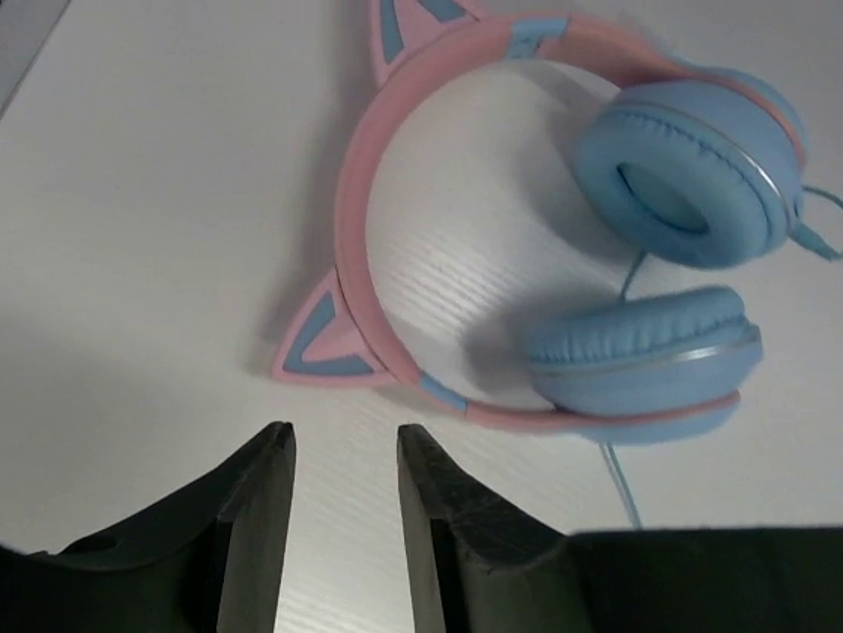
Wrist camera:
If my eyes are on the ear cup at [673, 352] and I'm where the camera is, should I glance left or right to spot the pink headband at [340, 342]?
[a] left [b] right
a
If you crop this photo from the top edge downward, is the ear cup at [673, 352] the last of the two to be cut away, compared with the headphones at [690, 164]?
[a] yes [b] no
a
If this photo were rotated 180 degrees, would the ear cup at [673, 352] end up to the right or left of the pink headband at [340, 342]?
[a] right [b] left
b
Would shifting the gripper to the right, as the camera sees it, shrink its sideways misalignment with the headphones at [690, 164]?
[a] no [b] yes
b
